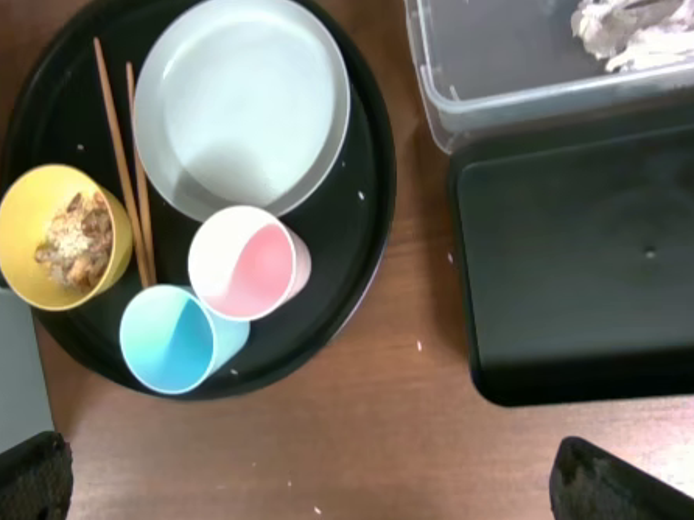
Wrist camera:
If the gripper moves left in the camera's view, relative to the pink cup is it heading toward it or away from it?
toward it
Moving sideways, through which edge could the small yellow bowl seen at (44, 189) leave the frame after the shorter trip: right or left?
left
